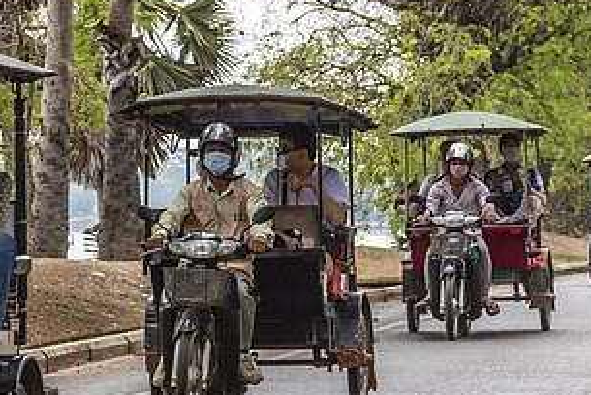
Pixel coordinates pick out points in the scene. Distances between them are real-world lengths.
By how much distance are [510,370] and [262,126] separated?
128 inches

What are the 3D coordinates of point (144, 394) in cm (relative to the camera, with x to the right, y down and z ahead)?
(-109, 142, 1816)

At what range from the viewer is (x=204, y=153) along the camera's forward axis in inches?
619

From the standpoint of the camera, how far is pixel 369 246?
150ft

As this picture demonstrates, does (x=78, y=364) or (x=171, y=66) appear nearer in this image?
(x=78, y=364)

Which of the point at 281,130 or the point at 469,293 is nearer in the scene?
the point at 281,130

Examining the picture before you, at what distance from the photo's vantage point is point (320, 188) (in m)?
17.3

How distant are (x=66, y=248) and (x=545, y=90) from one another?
17.2 meters

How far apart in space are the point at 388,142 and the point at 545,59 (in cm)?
343

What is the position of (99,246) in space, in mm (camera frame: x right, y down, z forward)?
(-2410, 608, 31053)

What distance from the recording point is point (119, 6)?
1214 inches

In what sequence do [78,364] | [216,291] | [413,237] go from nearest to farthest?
[216,291], [78,364], [413,237]

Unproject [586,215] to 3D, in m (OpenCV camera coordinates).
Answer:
(7.28, 0.46, 63.58)

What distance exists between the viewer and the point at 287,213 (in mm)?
17463

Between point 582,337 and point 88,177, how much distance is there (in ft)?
58.1

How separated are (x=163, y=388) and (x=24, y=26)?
17.0m

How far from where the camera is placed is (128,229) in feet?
103

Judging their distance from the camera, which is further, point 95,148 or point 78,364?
point 95,148

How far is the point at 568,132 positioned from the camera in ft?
153

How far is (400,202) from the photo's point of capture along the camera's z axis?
26.4 m

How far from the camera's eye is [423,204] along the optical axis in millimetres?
25220

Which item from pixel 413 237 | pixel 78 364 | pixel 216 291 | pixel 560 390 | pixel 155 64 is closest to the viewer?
pixel 216 291

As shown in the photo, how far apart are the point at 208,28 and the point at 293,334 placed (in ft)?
79.1
